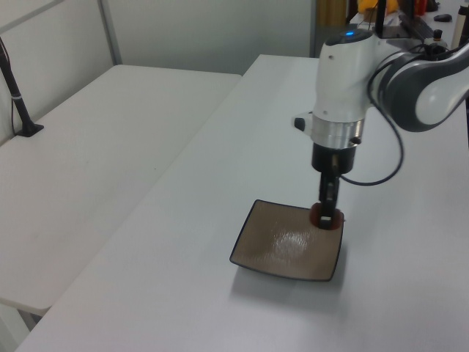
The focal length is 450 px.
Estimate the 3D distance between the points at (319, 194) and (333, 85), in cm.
21.3
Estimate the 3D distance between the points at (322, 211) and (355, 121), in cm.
18.0
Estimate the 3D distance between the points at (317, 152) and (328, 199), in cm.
8.5
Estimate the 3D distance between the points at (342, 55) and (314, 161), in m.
0.197
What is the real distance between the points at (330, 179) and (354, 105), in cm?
14.0
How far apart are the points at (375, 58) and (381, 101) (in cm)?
6.8
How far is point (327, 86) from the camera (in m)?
0.706
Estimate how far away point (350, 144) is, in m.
0.746
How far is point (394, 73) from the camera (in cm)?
67.4
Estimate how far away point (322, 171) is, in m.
0.784
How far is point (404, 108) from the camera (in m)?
0.649
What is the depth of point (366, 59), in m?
0.680
